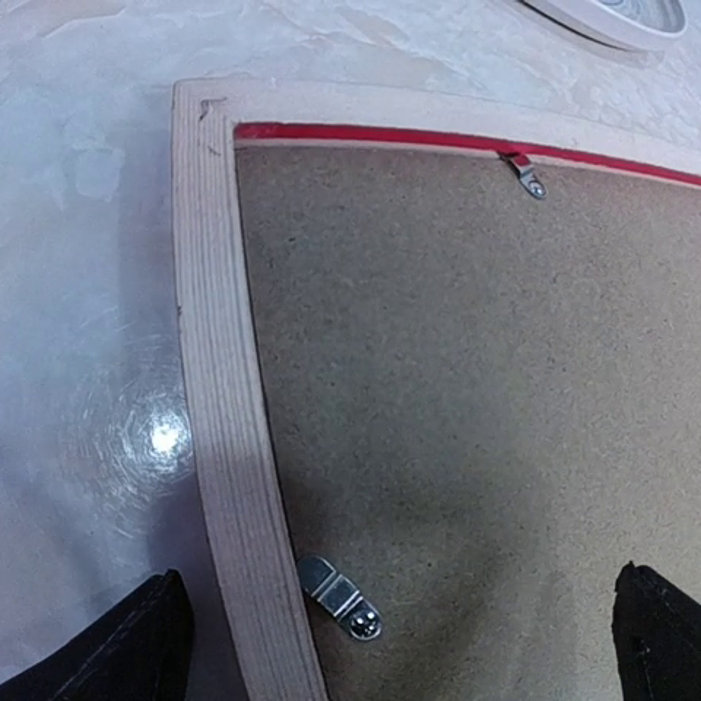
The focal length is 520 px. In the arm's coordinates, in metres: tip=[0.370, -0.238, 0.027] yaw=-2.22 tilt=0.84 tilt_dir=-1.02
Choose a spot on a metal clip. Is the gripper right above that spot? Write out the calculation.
Metal clip: pixel (324, 584)
Going straight down, the gripper lands at: (374, 596)
Error right in the picture ≈ -0.012 m
Error up in the picture ≈ 0.004 m
Picture right, in the arm's axes = (cos(yaw), sin(yaw)) = (cos(-2.22), sin(-2.22)) = (-0.605, -0.797)
Picture up, in the arm's axes = (-sin(yaw), cos(yaw)) = (0.797, -0.605)
Move = error right · picture right + error up · picture up = -0.012 · (-0.605, -0.797) + 0.004 · (0.797, -0.605) = (0.010, 0.007) m
New position = tip + move = (0.370, -0.238) + (0.010, 0.007) = (0.380, -0.231) m
Length of the move = √(0.010² + 0.007²) = 0.012 m
Lined up (within 0.02 m)? 0.012 < 0.02, so yes
